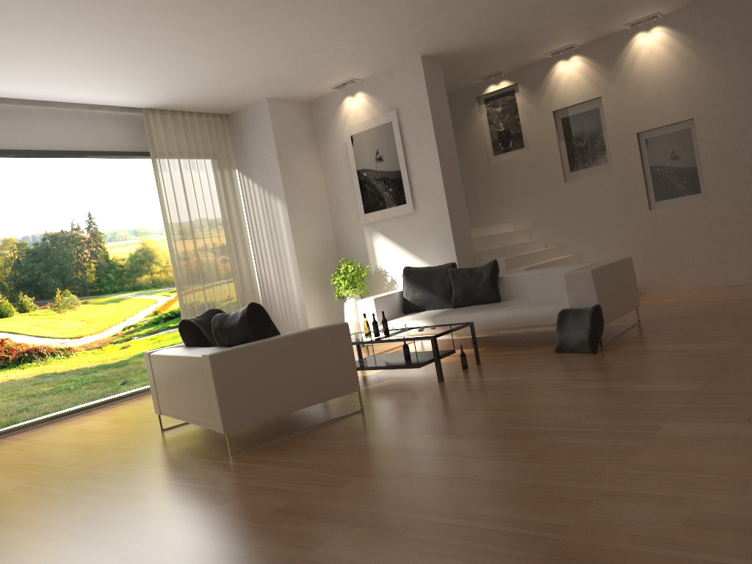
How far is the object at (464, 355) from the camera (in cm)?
633.2
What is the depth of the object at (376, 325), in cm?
663.1
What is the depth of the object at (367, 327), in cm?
669.7
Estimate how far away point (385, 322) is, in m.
6.639
